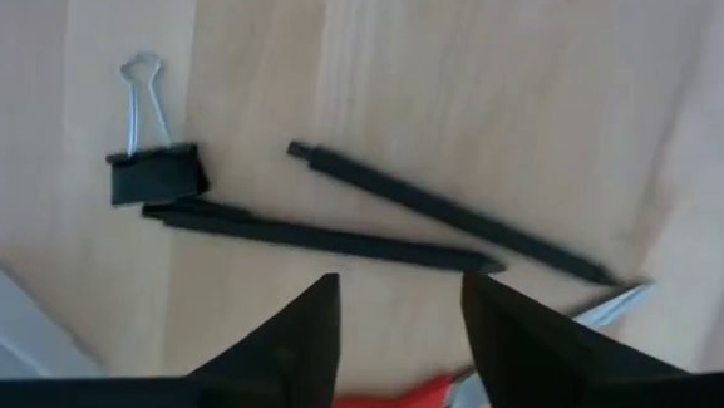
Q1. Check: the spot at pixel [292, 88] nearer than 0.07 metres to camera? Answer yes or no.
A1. no

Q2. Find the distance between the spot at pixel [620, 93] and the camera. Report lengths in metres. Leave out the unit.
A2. 0.158

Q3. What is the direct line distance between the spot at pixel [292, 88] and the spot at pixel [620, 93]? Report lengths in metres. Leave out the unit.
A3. 0.127

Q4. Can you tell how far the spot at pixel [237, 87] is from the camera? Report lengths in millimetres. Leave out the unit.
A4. 155

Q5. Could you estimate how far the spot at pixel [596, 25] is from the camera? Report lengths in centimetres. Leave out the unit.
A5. 15.4

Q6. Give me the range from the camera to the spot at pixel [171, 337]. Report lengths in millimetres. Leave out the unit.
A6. 170

